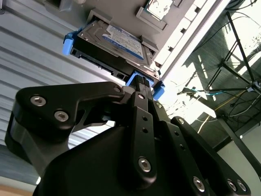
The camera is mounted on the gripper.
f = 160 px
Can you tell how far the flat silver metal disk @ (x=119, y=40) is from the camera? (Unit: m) 0.213
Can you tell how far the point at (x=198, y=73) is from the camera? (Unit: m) 1.249
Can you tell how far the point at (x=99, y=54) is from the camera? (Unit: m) 0.167
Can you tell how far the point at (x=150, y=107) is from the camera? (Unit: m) 0.126
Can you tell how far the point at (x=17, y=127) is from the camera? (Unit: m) 0.073
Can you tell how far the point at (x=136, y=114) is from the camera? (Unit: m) 0.094
